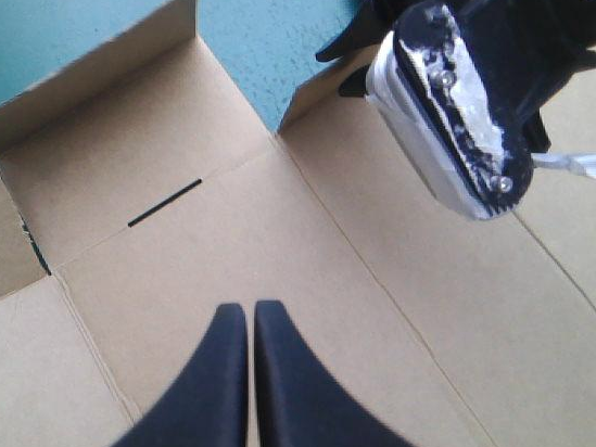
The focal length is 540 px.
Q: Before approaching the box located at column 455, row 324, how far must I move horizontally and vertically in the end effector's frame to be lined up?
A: Right by 13.4cm and down by 12.3cm.
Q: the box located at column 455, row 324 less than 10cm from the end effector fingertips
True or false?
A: False.
